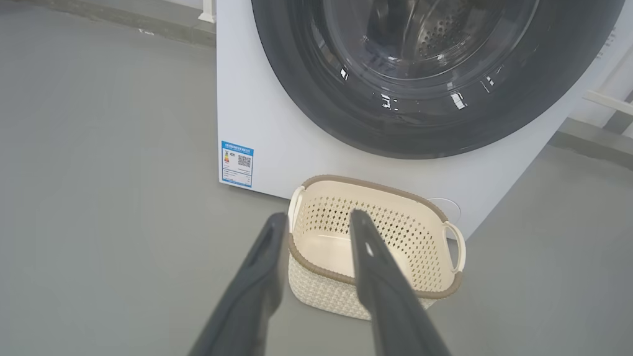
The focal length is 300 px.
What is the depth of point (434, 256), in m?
0.524
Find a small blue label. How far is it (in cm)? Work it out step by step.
Position in the image: (235, 154)
Endpoints: (220, 163), (253, 165)
Apparent size = √((253 − 220)² + (165 − 163)²) = 33 px
Real size ≈ 6.5 cm
Distance from the camera = focal length × real size ÷ apparent size = 300 × 6.5 ÷ 33 = 59.1 cm
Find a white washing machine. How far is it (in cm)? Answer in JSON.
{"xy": [411, 58], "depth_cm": 45.6}
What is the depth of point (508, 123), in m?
0.434
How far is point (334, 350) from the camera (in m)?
0.436
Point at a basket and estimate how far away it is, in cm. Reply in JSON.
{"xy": [411, 222], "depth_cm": 58.0}
